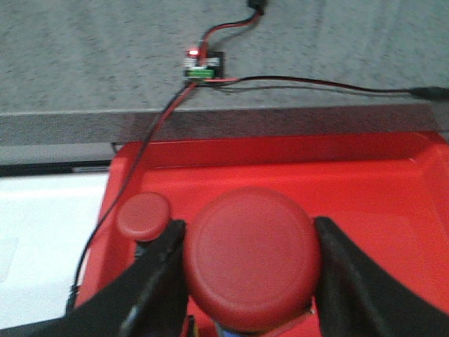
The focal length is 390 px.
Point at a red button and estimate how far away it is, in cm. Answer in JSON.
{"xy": [252, 257], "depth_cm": 9.3}
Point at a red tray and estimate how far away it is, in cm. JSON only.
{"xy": [395, 190], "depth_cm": 38.4}
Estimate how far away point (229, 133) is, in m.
0.352
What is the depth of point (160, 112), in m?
0.330
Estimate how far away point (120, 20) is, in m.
0.420
